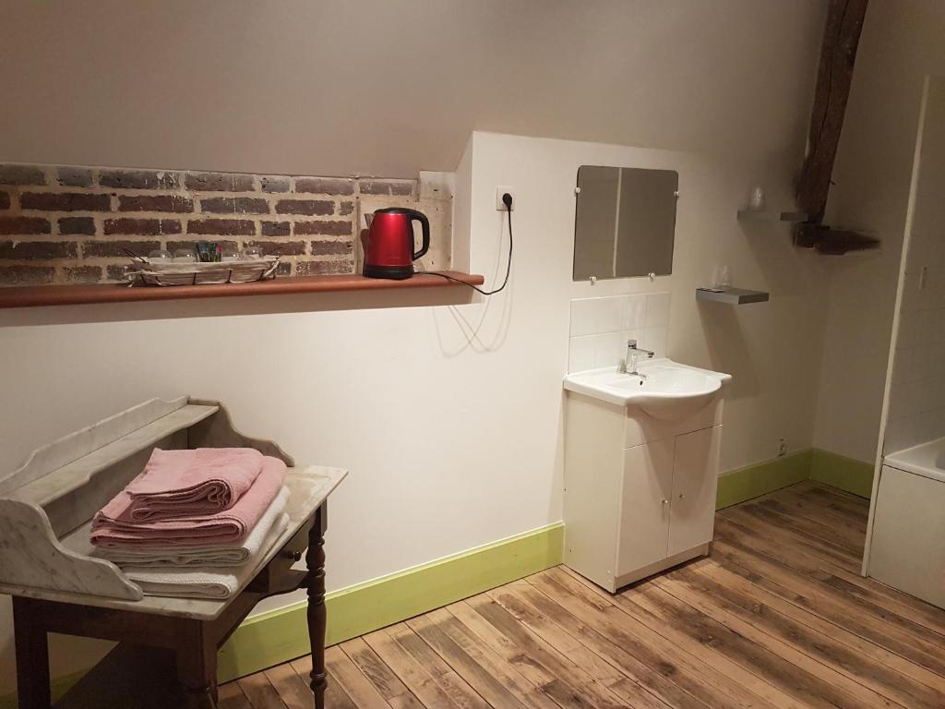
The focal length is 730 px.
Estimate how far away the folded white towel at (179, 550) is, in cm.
141.6
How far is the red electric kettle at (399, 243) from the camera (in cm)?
236.3
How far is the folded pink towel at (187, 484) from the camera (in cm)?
145.5
